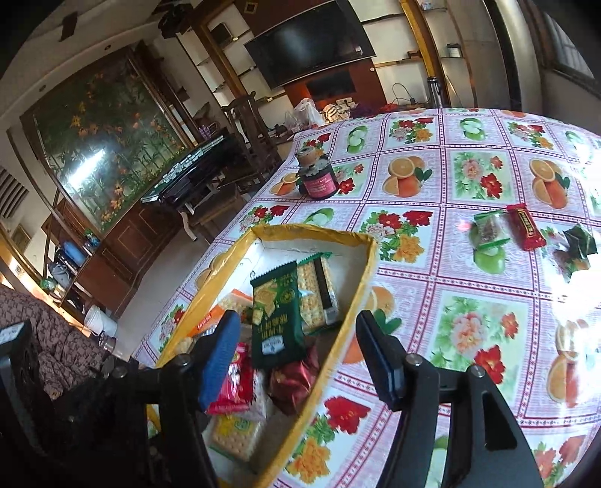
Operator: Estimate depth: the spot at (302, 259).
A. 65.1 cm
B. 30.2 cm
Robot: B
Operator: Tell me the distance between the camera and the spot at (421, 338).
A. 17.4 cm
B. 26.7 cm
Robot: A
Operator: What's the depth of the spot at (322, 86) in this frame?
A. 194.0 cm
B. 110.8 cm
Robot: A
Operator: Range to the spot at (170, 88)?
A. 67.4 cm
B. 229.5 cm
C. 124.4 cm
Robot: B
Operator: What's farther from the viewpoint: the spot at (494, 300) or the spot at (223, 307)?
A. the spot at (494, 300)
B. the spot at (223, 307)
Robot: B
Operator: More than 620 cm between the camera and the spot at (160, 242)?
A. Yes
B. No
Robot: B
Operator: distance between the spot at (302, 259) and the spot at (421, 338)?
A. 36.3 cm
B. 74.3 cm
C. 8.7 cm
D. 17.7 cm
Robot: D
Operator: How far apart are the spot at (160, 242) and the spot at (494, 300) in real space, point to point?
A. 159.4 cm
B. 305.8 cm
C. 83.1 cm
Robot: B
